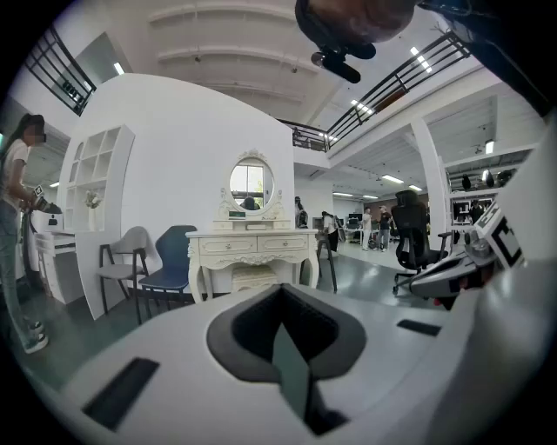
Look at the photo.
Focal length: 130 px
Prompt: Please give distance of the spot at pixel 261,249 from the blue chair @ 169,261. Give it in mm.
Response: ~908mm

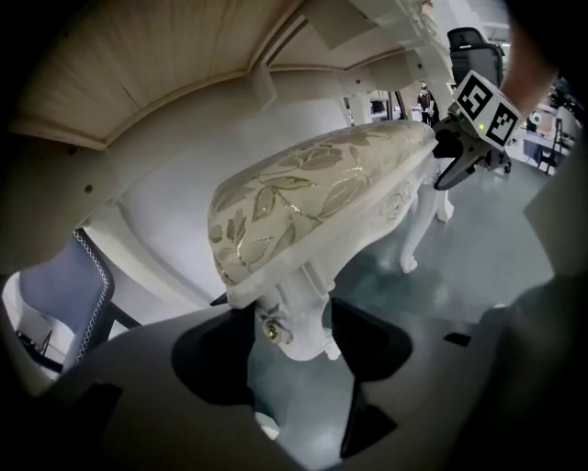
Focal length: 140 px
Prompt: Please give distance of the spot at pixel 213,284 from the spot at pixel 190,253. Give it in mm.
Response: ~137mm

